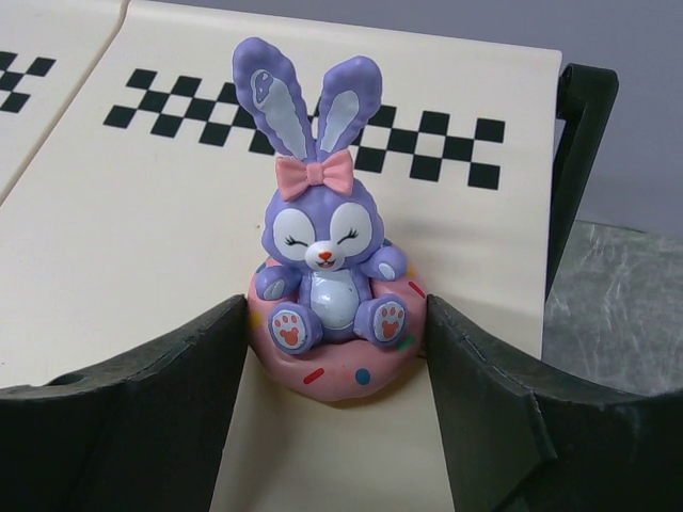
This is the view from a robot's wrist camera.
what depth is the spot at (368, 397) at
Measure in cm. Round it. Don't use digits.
fourteen centimetres
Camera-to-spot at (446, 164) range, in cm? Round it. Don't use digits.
eighteen centimetres
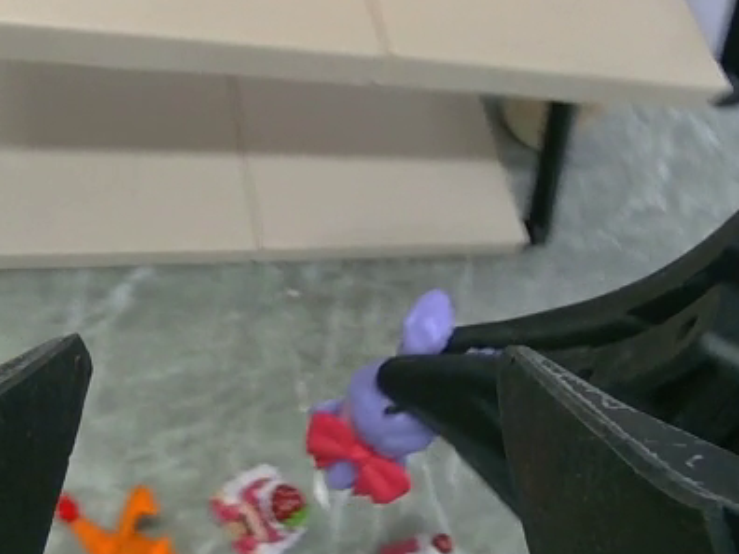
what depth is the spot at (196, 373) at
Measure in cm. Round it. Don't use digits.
forty-eight centimetres
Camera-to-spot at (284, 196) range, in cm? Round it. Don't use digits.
fifty-three centimetres
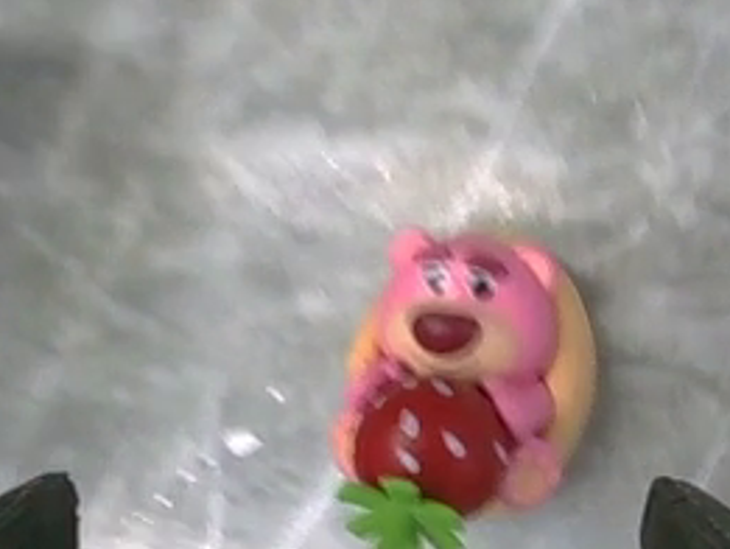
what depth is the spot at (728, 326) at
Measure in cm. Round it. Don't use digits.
twenty-four centimetres
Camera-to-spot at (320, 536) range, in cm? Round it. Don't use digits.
twenty-six centimetres
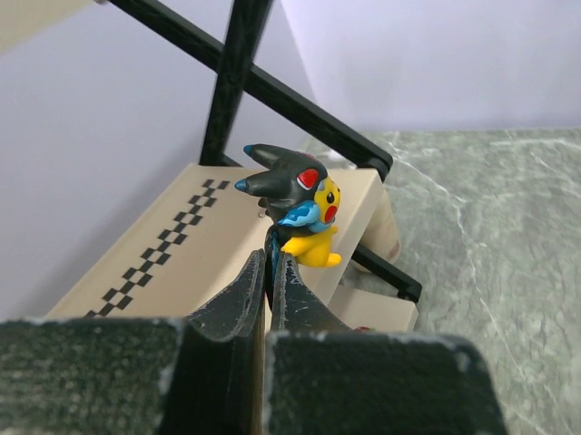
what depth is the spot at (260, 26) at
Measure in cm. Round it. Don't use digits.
twenty-seven centimetres
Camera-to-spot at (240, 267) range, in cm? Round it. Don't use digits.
twenty-seven centimetres
